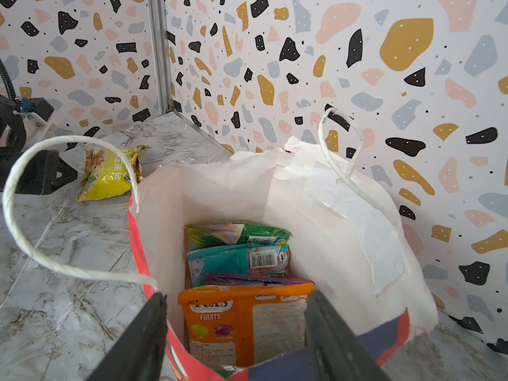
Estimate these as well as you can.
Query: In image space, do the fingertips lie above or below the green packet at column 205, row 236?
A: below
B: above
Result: A
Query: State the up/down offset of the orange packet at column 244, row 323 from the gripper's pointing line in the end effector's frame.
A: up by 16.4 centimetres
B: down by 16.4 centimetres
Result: B
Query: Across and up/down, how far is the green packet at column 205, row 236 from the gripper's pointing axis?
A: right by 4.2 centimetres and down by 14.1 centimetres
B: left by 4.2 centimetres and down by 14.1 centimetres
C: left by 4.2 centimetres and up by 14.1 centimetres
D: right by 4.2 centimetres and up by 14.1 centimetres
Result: B
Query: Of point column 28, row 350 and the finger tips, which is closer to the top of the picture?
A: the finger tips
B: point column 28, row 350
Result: A
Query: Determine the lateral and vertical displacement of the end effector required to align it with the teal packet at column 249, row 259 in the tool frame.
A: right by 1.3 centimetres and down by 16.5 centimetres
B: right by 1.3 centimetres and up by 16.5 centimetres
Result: A
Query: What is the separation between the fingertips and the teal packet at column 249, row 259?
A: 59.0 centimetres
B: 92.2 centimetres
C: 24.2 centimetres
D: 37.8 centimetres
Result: C
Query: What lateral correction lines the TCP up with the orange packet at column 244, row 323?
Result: Right by 0.5 centimetres.
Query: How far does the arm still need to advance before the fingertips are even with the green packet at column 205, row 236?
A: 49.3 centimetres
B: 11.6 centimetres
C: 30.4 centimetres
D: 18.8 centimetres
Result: D
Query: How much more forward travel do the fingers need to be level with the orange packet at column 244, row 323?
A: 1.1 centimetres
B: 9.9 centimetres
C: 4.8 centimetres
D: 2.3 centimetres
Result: B
